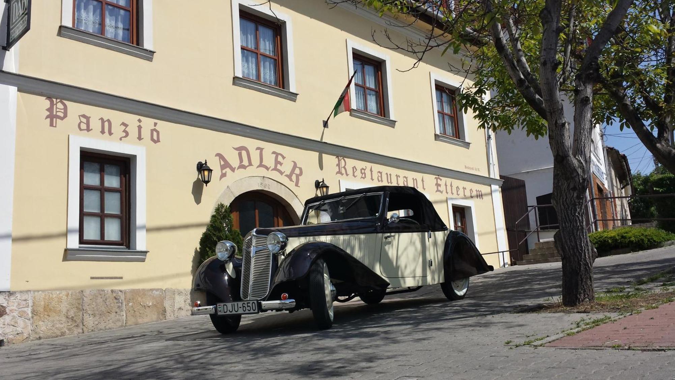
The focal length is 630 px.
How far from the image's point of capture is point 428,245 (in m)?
8.31

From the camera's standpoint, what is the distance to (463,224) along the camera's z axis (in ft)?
54.2

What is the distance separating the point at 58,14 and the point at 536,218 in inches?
562

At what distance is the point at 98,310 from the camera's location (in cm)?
872

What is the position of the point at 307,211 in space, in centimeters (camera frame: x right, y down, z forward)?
(-43, 30, 876)

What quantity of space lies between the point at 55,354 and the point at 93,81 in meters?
4.52

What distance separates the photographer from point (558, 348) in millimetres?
4625

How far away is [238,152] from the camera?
36.6ft

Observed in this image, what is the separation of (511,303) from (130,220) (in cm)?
566

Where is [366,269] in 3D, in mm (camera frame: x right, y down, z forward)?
(328, 900, 7074)

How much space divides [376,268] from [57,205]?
14.9ft

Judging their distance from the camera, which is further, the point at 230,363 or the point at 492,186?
the point at 492,186

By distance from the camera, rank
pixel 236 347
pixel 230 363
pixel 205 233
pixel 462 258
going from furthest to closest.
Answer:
1. pixel 205 233
2. pixel 462 258
3. pixel 236 347
4. pixel 230 363

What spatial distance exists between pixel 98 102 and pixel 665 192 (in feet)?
99.1

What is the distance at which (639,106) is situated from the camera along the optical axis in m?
11.0

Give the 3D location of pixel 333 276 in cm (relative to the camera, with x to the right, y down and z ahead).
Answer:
(-4, 96, 694)

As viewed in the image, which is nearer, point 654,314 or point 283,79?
point 654,314

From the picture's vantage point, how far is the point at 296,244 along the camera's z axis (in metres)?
6.78

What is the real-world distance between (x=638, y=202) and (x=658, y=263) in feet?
85.5

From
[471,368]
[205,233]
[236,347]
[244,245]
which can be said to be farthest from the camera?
[205,233]

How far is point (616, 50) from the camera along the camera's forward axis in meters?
9.88

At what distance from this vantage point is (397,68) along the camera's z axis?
14579 millimetres

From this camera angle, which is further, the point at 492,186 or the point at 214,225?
the point at 492,186
